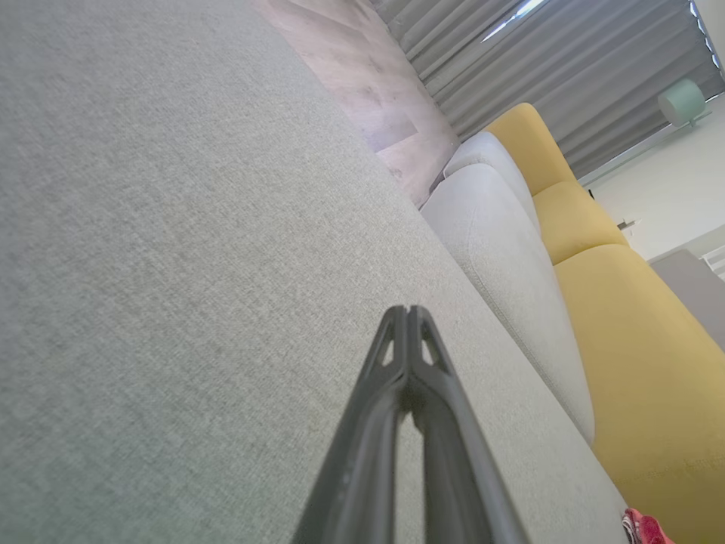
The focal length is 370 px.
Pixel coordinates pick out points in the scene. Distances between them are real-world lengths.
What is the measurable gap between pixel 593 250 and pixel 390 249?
5.040 feet

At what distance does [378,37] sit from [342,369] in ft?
10.056

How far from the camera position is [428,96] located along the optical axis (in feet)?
10.403

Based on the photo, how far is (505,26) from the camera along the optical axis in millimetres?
2955

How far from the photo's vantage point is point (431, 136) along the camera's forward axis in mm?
2498

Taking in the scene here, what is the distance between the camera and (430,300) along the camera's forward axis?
0.311m

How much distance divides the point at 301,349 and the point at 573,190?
250.5 cm

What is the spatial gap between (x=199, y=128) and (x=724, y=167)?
271.2 cm

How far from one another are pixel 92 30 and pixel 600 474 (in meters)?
0.659

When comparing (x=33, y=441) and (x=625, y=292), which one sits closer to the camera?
(x=33, y=441)

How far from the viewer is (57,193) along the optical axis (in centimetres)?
14.4

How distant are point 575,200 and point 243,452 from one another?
2324 mm

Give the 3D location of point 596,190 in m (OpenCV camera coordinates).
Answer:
(1.846, -0.654, 2.738)

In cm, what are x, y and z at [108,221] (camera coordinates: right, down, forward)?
(-9.7, -1.9, 15.2)

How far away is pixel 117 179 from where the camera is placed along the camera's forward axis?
16.3 cm

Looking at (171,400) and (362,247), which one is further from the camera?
(362,247)

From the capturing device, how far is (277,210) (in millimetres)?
223

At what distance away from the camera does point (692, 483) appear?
2.036ft

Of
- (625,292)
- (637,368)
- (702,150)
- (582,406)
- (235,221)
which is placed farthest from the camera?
(702,150)

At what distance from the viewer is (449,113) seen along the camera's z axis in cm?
335.7

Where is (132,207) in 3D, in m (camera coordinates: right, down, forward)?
(-0.094, -0.026, 0.162)

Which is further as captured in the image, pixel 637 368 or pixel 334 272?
pixel 637 368

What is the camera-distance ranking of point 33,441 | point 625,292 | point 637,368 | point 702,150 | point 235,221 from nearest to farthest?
point 33,441
point 235,221
point 637,368
point 625,292
point 702,150
